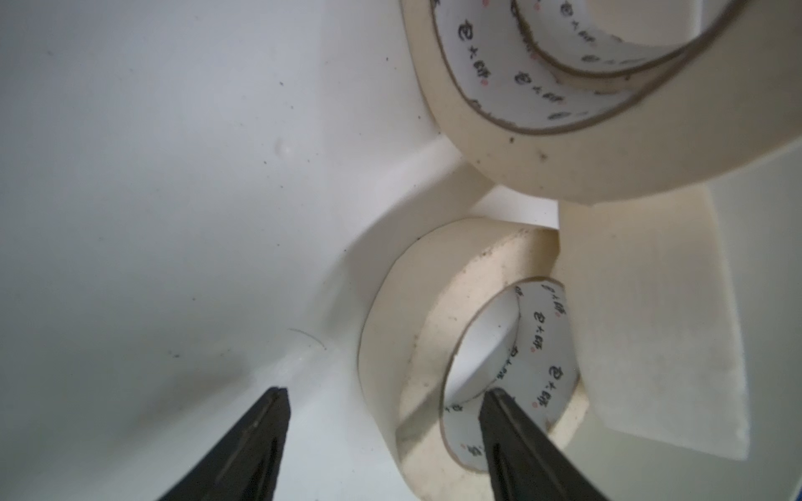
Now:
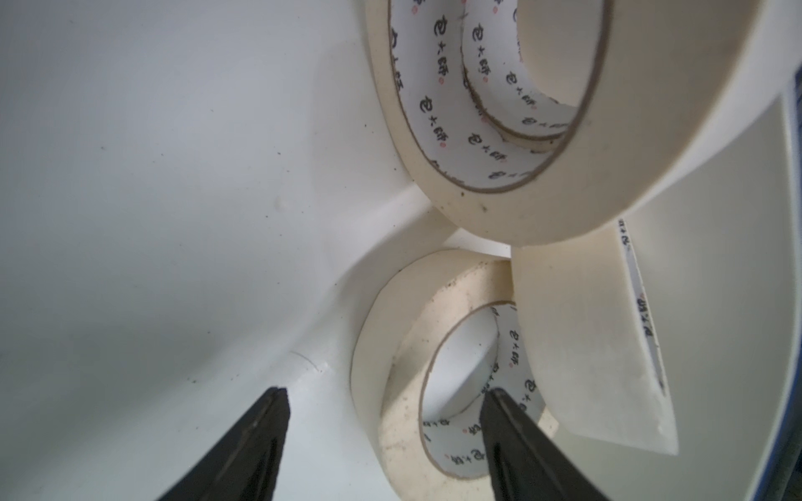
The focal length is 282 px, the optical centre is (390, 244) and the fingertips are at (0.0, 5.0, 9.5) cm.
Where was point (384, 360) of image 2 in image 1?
[403, 340]
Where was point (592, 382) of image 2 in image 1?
[658, 375]
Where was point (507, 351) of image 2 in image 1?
[529, 334]
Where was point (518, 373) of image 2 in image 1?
[541, 358]
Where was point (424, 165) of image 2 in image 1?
[460, 108]
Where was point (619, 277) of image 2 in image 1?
[711, 248]
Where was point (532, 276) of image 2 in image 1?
[589, 244]
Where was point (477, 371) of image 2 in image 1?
[494, 355]
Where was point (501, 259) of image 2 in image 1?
[542, 228]
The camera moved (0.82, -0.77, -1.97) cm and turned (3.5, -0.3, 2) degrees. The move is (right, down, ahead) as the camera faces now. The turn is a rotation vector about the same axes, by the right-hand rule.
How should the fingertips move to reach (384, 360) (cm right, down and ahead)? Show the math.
Same point in image 1: (403, 340)
Lens distortion: small
Without the rotation = (403, 340) rotated by (-3.5, 0.3, -2) degrees = (409, 359)
Shift in x = 409 − 384 = 25 px
Pixels from centre = 409 − 390 = 19 px
Depth = (focal length × move right − pixels from centre × move ahead) ÷ shift = (282 × 0.82 − 19 × (-1.97)) ÷ 25 = (231.24 − (-37.43)) ÷ 25 = 268.67 ÷ 25 = 10.7 cm
Right of the camera ≈ -0.2 cm
Down from the camera ≈ 4.2 cm
From the fingertips = (right, down, depth) − fingertips = (-0.2, 4.2, 10.7) − (0.0, 5.0, 9.5) = (-0.2, -0.8, 1.2) cm
If I closed now, would that point be between the fingertips? maybe
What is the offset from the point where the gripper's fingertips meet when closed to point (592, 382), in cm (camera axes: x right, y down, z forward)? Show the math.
Same point in image 1: (658, 375)
Lens distortion: small
Without the rotation = (658, 375) rotated by (-3.5, 0.3, -2) degrees = (674, 387)
Shift in x = 674 − 592 = 82 px
Pixels from centre = 674 − 390 = 284 px
Depth = (focal length × move right − pixels from centre × move ahead) ÷ shift = (282 × 0.82 − 284 × (-1.97)) ÷ 82 = (231.24 − (-559.48)) ÷ 82 = 790.72 ÷ 82 = 9.6 cm
Right of the camera ≈ 6.9 cm
Down from the camera ≈ 4.5 cm
From the fingertips = (right, down, depth) − fingertips = (6.9, 4.5, 9.6) − (0.0, 5.0, 9.5) = (6.9, -0.5, 0.1) cm
If I closed now, would that point be between the fingertips? no
